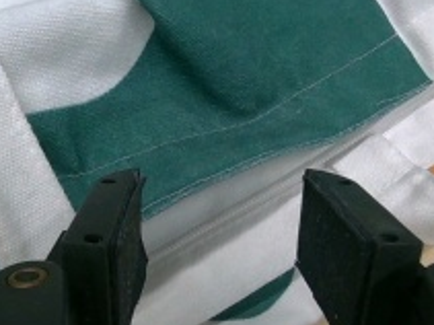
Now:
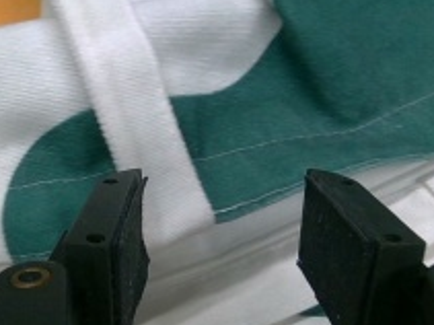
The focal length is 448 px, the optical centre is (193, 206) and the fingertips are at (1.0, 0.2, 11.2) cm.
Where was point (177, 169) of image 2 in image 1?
[44, 191]
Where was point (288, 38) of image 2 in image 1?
[163, 34]
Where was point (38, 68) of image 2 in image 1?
out of view
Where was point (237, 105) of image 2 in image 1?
[119, 111]
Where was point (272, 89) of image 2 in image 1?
[158, 89]
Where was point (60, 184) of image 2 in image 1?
out of view
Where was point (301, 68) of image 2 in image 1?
[184, 64]
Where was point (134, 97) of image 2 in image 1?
out of view
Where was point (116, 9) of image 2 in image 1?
out of view
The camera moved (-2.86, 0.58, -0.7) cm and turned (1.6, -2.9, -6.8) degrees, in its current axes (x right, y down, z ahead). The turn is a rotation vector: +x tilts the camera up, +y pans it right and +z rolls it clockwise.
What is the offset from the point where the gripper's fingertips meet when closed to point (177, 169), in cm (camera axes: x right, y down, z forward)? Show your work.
In image 1: (44, 191)
Lens distortion: small
Corrected for the turn = (44, 191) rotated by (-1.6, 2.9, 6.8) degrees = (71, 188)
Parallax in x = 71 - 177 = -106 px
Pixels from centre = 71 - 193 = -122 px
Depth = (focal length * move right - pixels from centre * move ahead) / parallax = (448 * (-2.86) - (-122) * (-0.7)) / (-106) = (-1281.28 - 85.4) / (-106) = -1366.68 / (-106) = 12.9 cm
Right of the camera = (x - centre x) * depth / focal length = (177 - 193) * 12.9 / 448 = -0.5 cm
Down from the camera = (y - centre y) * depth / focal length = (169 - 206) * 12.9 / 448 = -1.1 cm
From the fingertips = (right, down, depth) - fingertips = (-0.5, -1.1, 12.9) - (1.0, 0.2, 11.2) = (-1.5, -1.3, 1.7) cm
Between the fingers? no
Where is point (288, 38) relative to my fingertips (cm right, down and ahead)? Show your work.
In image 1: (163, 34)
Lens distortion: small
Corrected for the turn = (163, 34) rotated by (-1.6, 2.9, 6.8) degrees = (205, 47)
Parallax in x = 205 - 288 = -83 px
Pixels from centre = 205 - 193 = 12 px
Depth = (focal length * move right - pixels from centre * move ahead) / parallax = (448 * (-2.86) - 12 * (-0.7)) / (-83) = (-1281.28 - (-8.4)) / (-83) = -1272.88 / (-83) = 15.3 cm
Right of the camera = (x - centre x) * depth / focal length = (288 - 193) * 15.3 / 448 = 3.2 cm
Down from the camera = (y - centre y) * depth / focal length = (38 - 206) * 15.3 / 448 = -5.7 cm
From the fingertips = (right, down, depth) - fingertips = (3.2, -5.7, 15.3) - (1.0, 0.2, 11.2) = (2.2, -5.9, 4.1) cm
Between the fingers? no
